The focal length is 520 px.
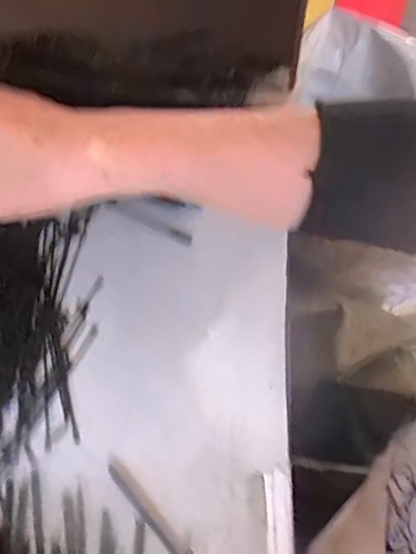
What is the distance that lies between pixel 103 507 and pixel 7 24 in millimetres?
418

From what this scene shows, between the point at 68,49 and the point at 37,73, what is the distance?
0.03 m

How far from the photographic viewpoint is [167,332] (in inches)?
12.62

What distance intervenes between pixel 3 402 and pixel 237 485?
0.448ft

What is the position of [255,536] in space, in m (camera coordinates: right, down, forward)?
(0.023, 0.127, 0.244)

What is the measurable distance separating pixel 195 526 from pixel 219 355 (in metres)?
0.10

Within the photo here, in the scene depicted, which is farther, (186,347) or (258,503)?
(186,347)

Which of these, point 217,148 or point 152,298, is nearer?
point 217,148

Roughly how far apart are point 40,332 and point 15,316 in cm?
2.0

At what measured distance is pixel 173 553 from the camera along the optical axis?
237 millimetres

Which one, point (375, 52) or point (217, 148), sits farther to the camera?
point (375, 52)

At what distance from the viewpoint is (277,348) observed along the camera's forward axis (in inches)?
12.22

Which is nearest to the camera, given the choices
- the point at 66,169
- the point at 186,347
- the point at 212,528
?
the point at 212,528

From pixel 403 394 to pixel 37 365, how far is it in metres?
0.40

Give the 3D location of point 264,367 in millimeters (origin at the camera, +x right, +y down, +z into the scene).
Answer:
(33, 54, 303)

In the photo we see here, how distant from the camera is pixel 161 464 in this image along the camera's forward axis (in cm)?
26.5

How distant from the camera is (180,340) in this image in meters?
0.32

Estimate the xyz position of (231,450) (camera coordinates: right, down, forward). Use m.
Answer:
(0.012, 0.093, 0.270)

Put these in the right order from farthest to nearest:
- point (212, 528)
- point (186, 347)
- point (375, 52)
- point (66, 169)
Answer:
point (375, 52) > point (186, 347) > point (66, 169) > point (212, 528)

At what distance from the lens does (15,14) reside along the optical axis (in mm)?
469

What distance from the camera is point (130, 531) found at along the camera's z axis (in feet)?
0.80

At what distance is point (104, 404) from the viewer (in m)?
0.28

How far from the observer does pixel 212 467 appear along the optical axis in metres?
0.26
